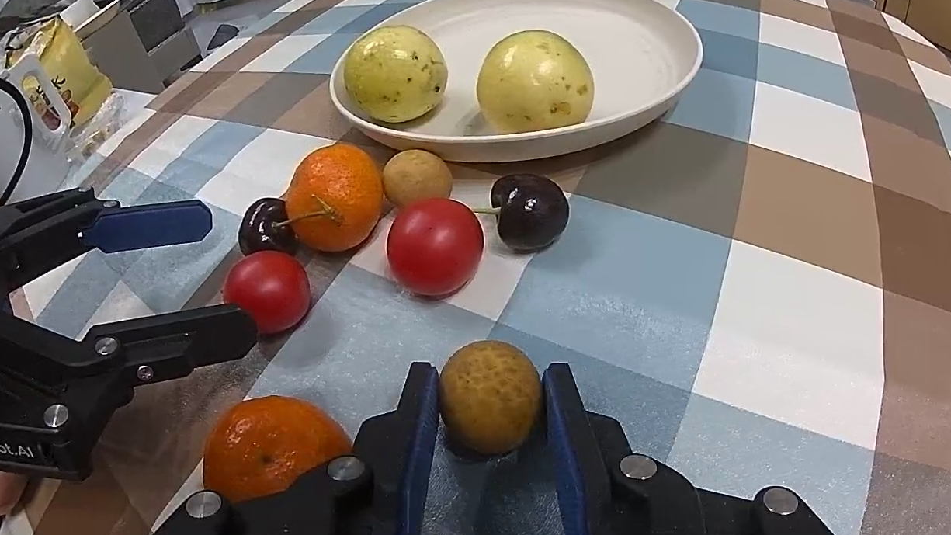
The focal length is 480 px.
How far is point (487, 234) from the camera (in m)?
0.191
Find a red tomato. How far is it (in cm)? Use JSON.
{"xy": [433, 234], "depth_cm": 15.9}
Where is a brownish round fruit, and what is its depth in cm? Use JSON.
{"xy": [489, 382], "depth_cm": 11.4}
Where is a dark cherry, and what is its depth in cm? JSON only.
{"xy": [532, 203], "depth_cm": 16.9}
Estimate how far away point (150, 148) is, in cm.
31.4
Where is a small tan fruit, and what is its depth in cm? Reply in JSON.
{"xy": [416, 175], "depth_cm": 18.7}
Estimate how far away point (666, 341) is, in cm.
14.9
